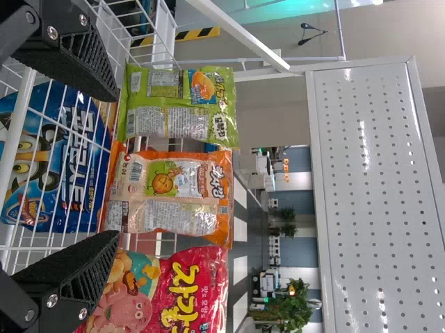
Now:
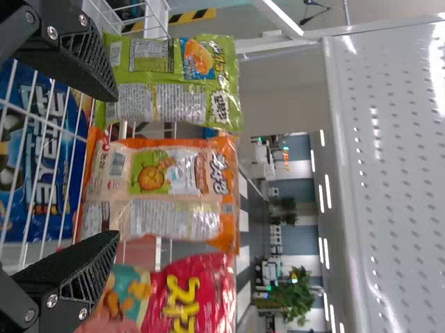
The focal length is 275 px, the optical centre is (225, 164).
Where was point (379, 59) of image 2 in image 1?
[350, 91]
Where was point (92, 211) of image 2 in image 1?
[115, 208]
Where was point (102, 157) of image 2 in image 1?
[124, 166]
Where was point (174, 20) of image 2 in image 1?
[181, 37]
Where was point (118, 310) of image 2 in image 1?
[134, 286]
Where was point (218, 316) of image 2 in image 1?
[213, 297]
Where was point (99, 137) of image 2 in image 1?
[121, 149]
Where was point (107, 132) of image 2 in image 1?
[125, 144]
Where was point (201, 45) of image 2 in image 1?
[206, 76]
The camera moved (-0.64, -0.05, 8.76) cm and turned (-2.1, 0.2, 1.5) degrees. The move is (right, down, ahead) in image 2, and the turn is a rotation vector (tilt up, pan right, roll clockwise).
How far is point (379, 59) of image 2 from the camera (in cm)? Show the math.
Same point in image 1: (350, 91)
Lens distortion: small
Corrected for the turn = (350, 91) rotated by (2.1, -0.2, -1.5) degrees = (348, 77)
Shift in x = 348 − 379 = -31 px
Pixels from centre = 348 − 225 = 123 px
Depth = (focal length × move right − pixels from centre × move ahead) / shift = (275 × (-0.64) − 123 × 8.76) / (-31) = (-176 − 1077.48) / (-31) = -1253.48 / (-31) = 40.4 cm
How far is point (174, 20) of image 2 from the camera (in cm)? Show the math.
Same point in image 1: (181, 37)
Lens distortion: small
Corrected for the turn = (181, 37) rotated by (2.1, -0.2, -1.5) degrees = (176, 26)
Shift in y = 26 − 20 = 6 px, too small to triangulate
Depth ≈ 198.6 cm
